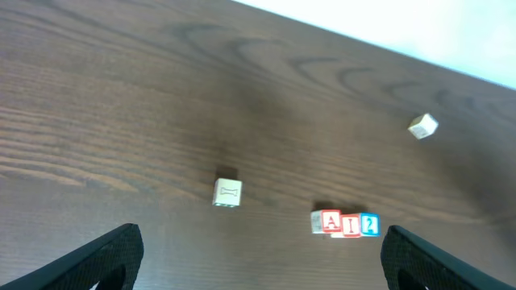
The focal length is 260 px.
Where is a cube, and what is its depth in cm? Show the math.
Location: (228, 186)
Edge pixels: (225, 206), (229, 179)
Size in pixels = sqrt((229 - 225)^2 + (206 - 179)^2) = 27 px
Real size: about 3.2 cm
Depth = focal length * real size / size in pixels = 260 * 3.2 / 27 = 30.8 cm
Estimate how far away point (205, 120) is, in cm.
37.5
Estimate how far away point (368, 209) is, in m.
0.413
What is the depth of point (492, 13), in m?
0.472
